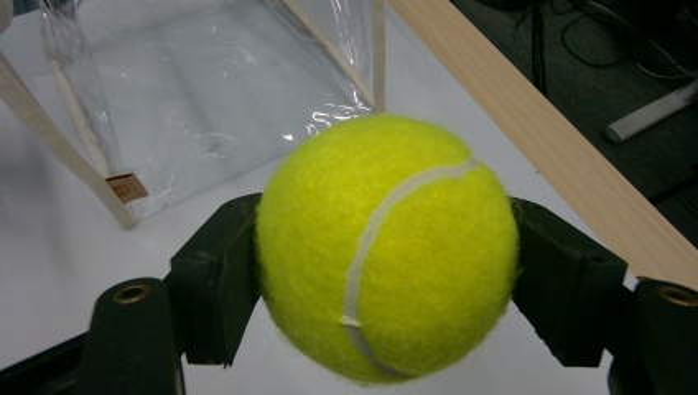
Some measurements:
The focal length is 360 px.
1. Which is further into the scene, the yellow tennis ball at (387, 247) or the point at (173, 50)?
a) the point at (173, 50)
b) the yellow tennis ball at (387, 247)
a) the point at (173, 50)
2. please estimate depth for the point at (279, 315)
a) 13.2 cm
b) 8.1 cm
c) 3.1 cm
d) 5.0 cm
b) 8.1 cm
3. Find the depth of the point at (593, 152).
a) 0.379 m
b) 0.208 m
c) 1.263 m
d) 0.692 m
a) 0.379 m
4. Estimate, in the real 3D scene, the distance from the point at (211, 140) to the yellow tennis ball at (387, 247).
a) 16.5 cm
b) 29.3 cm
b) 29.3 cm
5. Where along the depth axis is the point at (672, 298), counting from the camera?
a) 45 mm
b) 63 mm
b) 63 mm
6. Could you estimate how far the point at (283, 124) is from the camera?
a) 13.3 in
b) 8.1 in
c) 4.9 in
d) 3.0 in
a) 13.3 in
